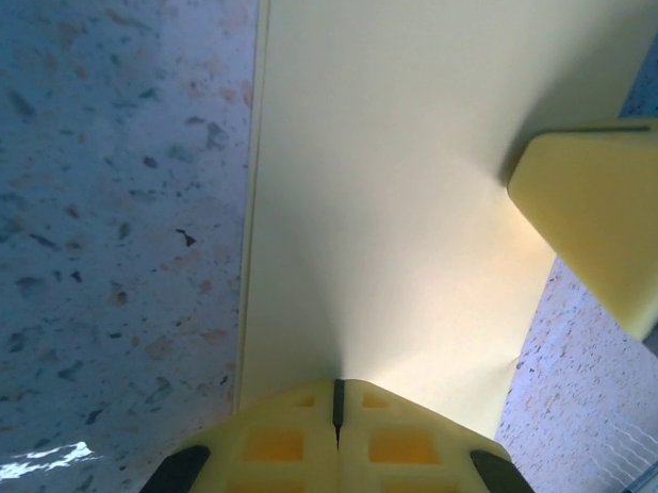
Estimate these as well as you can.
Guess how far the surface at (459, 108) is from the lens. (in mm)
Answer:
79 mm.
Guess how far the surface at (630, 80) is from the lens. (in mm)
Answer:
108 mm.
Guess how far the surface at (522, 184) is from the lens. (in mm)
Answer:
90 mm.
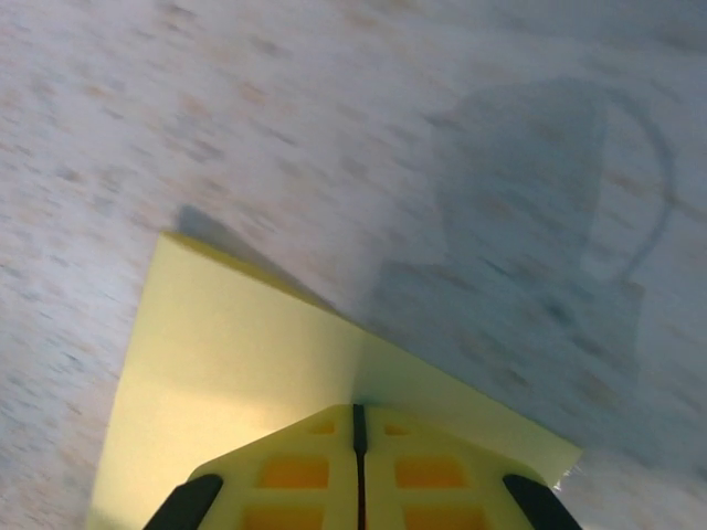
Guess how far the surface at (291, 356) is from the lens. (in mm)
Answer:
95 mm.
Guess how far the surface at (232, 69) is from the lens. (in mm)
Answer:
83 mm.
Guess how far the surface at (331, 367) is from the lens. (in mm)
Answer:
93 mm.
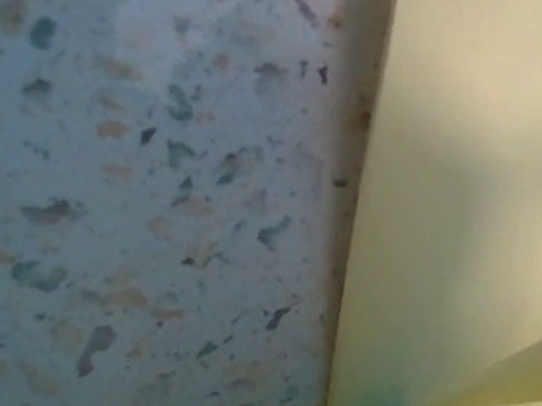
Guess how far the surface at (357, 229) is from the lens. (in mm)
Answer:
75 mm.
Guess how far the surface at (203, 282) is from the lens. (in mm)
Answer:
70 mm.
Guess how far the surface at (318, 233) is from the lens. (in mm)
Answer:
73 mm.
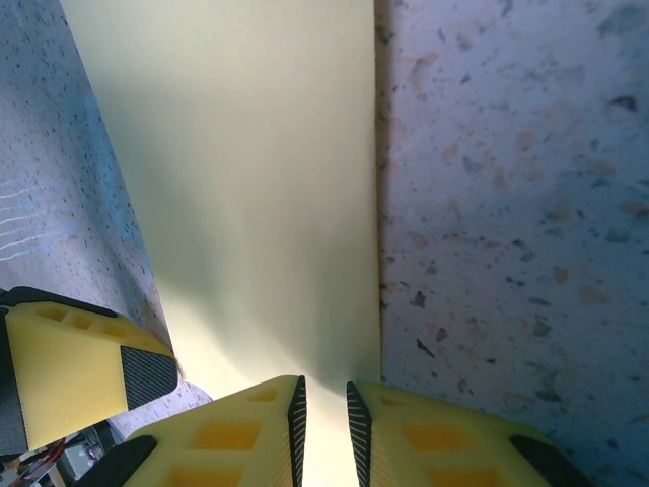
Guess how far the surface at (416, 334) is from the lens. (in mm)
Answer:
74 mm.
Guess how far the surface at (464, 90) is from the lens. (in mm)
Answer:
53 mm.
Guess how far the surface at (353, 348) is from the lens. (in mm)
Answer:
86 mm.
